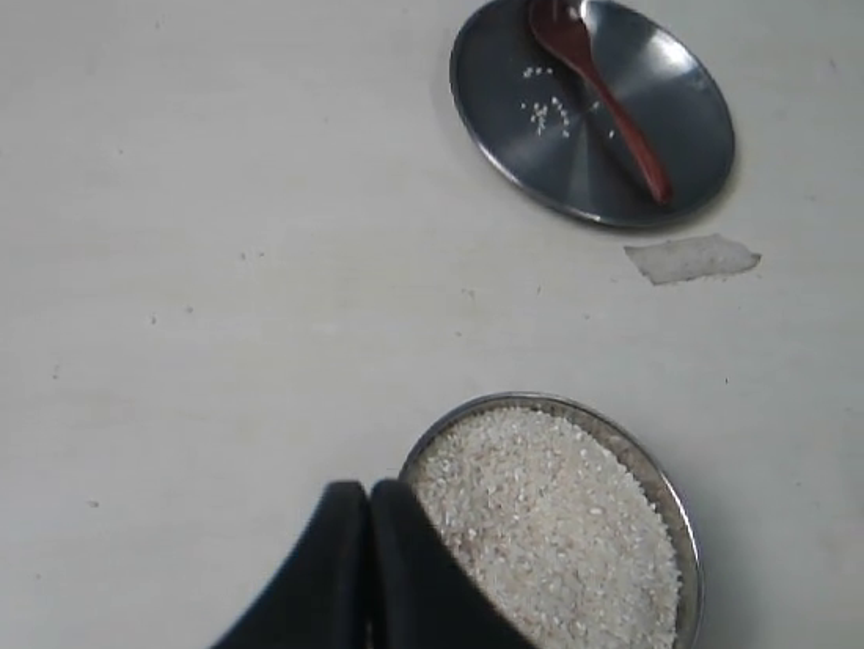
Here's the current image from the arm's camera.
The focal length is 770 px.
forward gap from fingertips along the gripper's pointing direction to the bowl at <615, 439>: 23 centimetres.
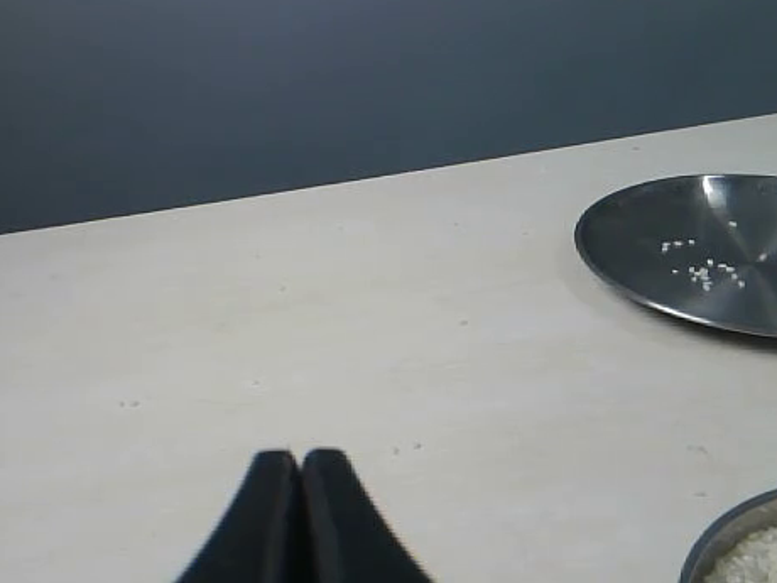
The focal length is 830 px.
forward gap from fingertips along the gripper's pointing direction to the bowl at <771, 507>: 13 centimetres.
